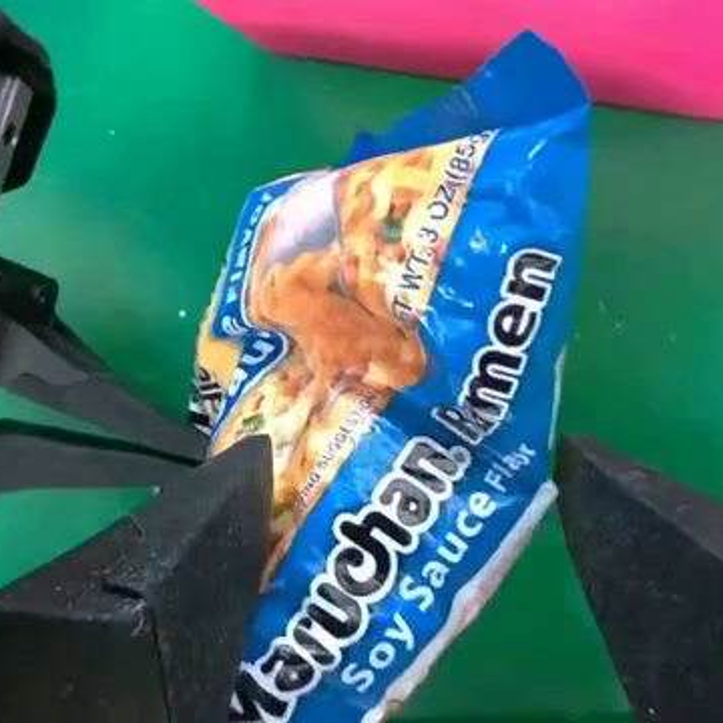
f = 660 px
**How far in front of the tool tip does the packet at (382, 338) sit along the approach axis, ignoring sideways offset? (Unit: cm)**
1.1 cm.

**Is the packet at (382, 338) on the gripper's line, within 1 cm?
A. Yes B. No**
B. No

